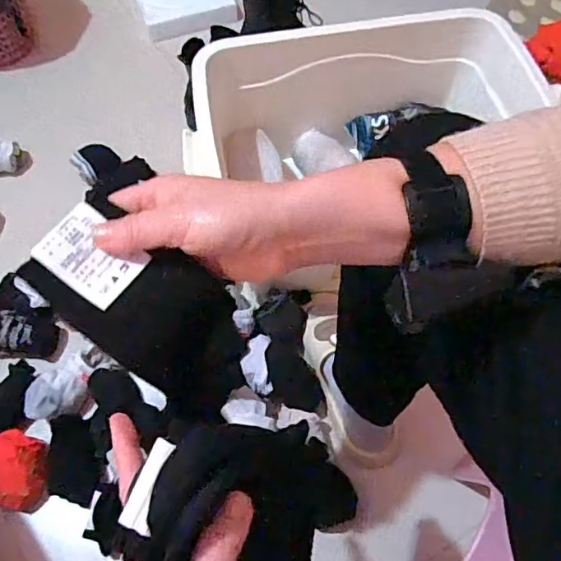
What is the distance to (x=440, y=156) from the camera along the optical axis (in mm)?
325

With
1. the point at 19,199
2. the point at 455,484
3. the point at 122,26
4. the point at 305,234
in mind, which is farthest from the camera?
the point at 122,26

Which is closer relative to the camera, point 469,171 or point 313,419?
point 469,171

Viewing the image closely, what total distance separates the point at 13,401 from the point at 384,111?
0.732 m

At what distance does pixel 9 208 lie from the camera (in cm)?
99.2

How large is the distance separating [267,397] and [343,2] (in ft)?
3.330

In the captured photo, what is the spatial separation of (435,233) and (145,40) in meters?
1.044

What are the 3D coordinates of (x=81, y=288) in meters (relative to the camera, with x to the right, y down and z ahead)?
(-0.119, 0.005, 0.316)

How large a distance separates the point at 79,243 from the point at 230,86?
56.6cm

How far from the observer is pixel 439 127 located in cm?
90.7

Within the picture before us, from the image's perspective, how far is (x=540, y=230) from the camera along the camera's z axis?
1.068ft

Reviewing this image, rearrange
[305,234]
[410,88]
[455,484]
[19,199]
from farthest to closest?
[19,199] → [410,88] → [455,484] → [305,234]

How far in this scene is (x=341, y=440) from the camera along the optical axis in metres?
0.754

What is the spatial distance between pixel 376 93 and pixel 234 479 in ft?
2.075

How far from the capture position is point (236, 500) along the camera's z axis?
0.278m

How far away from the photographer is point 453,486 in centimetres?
72.4

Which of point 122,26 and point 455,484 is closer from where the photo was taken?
point 455,484

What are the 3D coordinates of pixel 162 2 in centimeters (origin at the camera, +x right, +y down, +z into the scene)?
(-25.9, -60.7, 115.6)

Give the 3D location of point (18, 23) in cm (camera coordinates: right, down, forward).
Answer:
(-54.4, -53.3, 108.2)

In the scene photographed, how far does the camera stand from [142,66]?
3.742ft

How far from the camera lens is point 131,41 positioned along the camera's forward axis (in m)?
1.141

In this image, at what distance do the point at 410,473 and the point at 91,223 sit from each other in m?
0.582

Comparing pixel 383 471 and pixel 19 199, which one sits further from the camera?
pixel 19 199
